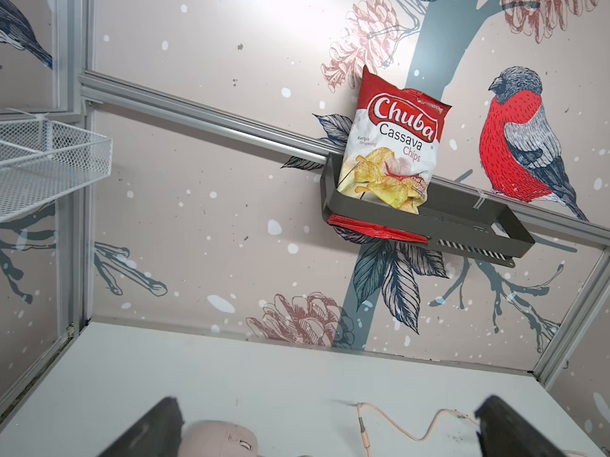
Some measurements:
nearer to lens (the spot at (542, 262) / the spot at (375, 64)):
the spot at (375, 64)
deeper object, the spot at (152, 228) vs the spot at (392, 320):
the spot at (392, 320)
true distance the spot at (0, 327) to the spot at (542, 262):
1.096 m
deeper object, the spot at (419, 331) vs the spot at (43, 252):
the spot at (419, 331)
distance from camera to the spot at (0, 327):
0.483 m
